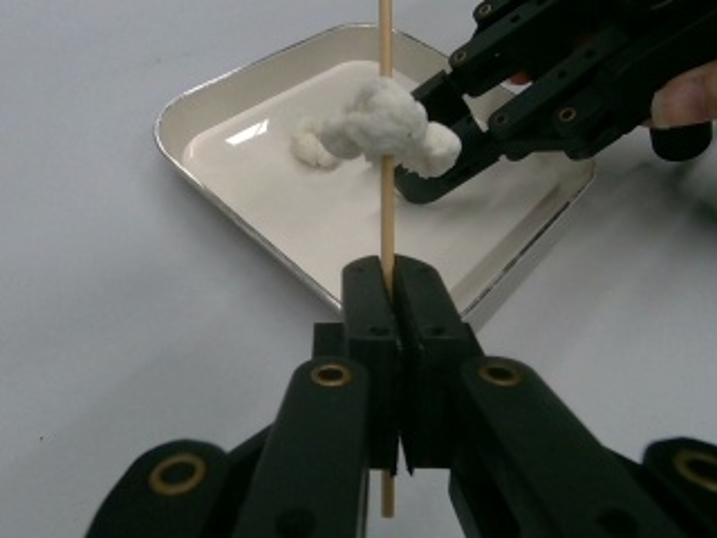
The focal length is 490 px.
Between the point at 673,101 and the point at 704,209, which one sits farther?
the point at 704,209

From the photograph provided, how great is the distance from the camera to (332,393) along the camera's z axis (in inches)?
2.55

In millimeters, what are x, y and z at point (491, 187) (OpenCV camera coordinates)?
(60, -37, 222)

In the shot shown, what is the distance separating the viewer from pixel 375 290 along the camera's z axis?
8.8 cm

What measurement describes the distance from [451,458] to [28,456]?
0.125 m

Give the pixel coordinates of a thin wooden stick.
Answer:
[388,211]

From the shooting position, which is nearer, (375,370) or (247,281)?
(375,370)

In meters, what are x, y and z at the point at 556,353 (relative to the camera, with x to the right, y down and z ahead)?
(0.070, 0.030, 0.177)

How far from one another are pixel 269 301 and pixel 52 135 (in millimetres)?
131

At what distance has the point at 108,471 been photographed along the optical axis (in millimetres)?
133

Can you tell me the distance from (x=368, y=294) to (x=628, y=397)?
5.08 inches

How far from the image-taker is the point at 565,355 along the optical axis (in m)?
0.177

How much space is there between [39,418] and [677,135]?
268mm

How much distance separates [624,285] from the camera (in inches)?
7.89

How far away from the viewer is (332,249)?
0.188m

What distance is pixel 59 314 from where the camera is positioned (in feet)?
0.520

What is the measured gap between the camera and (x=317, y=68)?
0.253 meters

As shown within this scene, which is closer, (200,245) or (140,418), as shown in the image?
(140,418)
